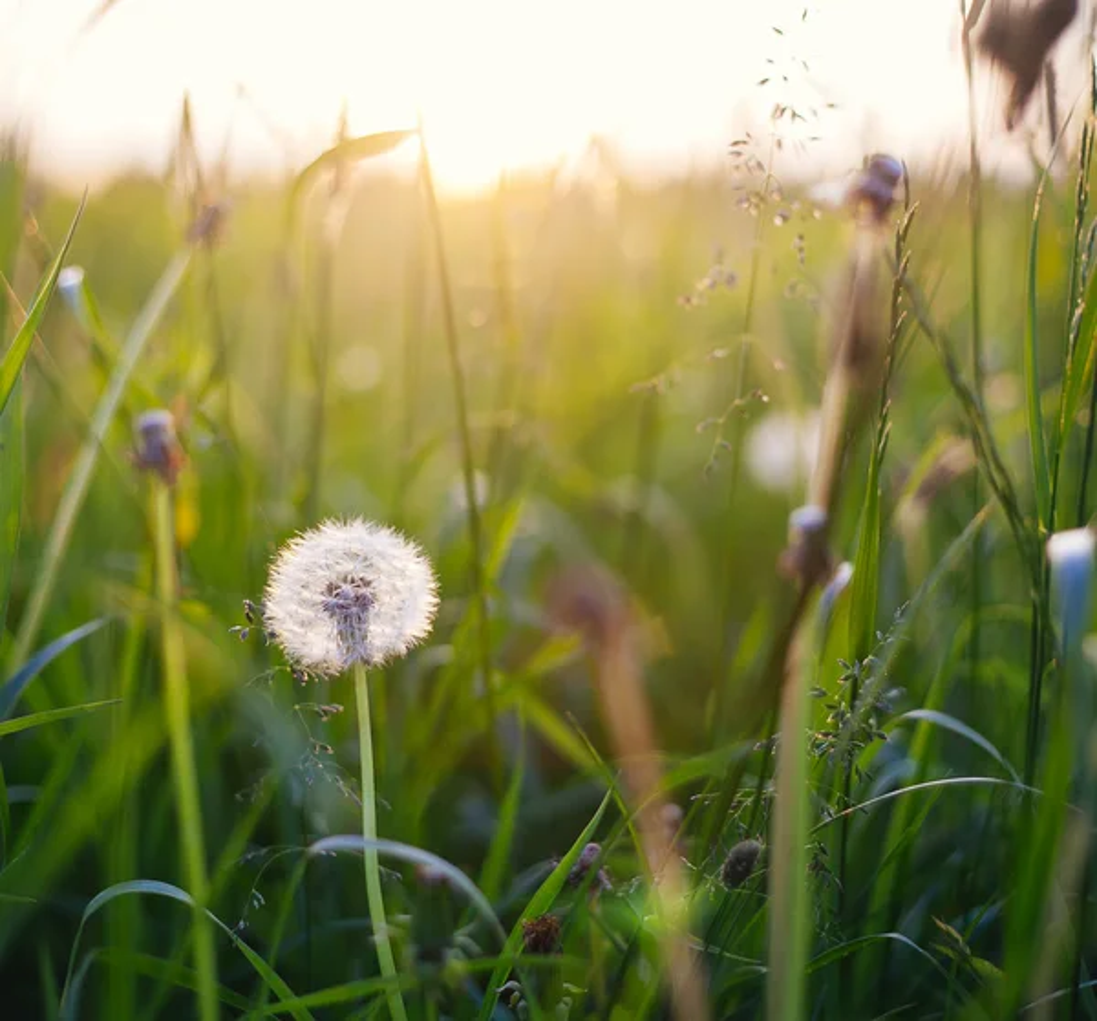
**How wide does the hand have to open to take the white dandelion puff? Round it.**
0.04 metres

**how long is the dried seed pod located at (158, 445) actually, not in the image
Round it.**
0.02 metres

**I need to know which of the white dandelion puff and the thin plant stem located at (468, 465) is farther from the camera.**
the thin plant stem

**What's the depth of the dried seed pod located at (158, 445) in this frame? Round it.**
0.44 metres

